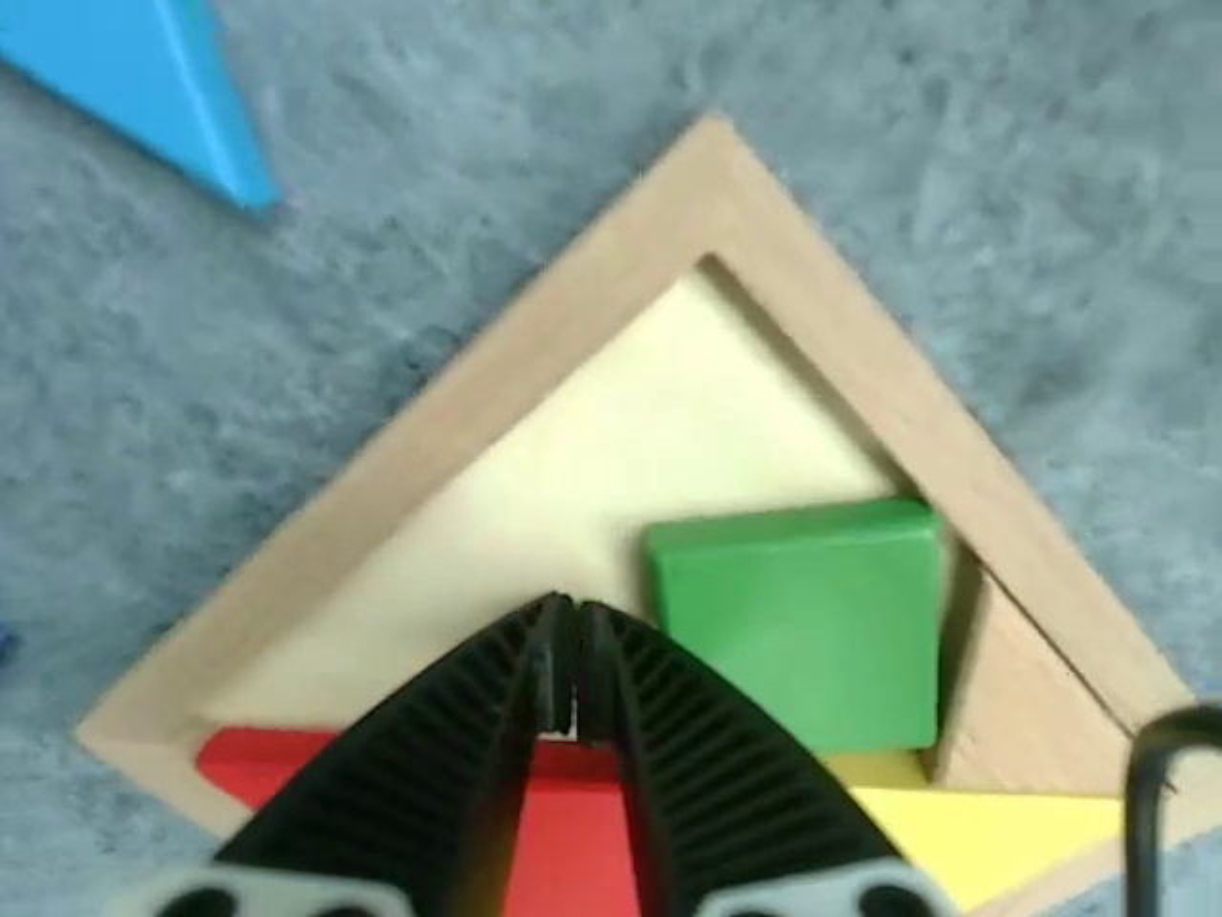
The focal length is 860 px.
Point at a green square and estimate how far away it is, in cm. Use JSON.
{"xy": [808, 606], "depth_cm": 10.8}
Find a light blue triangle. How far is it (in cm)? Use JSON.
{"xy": [138, 62], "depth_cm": 8.4}
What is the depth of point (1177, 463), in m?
0.110
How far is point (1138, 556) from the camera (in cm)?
11.6
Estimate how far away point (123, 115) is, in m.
0.086
